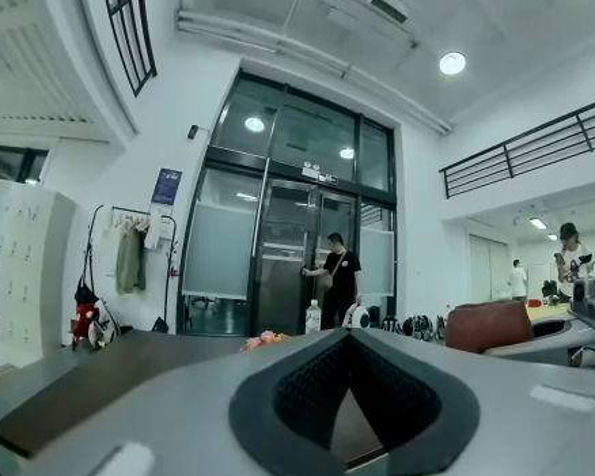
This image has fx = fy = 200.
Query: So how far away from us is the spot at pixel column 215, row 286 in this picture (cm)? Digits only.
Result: 281.8
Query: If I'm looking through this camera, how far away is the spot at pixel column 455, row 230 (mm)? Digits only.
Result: 3925
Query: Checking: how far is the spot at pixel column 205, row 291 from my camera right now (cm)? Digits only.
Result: 277.3
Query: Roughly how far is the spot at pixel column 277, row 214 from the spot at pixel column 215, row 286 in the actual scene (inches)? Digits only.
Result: 53.8
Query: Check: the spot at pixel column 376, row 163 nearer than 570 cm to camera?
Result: Yes.
